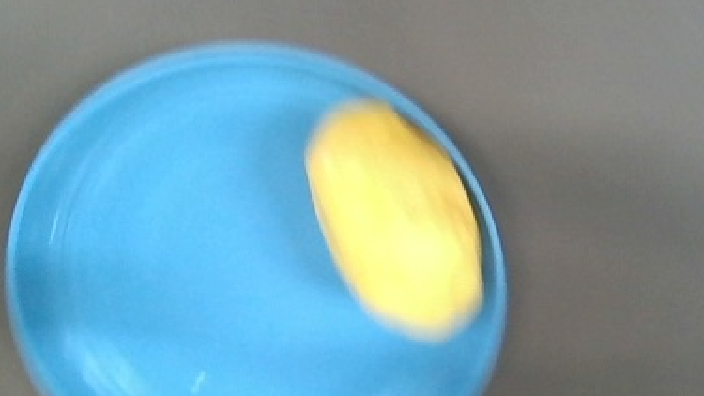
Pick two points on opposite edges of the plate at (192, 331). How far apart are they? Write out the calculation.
Physical size ~ 19.9 cm
Opposite edges: (6, 278), (504, 278)
Size in the image = 504 - 6 = 498 px
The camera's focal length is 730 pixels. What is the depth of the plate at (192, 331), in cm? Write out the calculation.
Distance = focal length * physical size / size in the image = 730 * 19.9 / 498 = 29.2 cm
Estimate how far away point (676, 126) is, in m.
0.298
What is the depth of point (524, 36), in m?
0.282
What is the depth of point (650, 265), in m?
0.319
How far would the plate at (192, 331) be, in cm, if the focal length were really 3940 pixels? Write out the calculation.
Distance = focal length * physical size / size in the image = 3940 * 19.9 / 498 = 157.4 cm
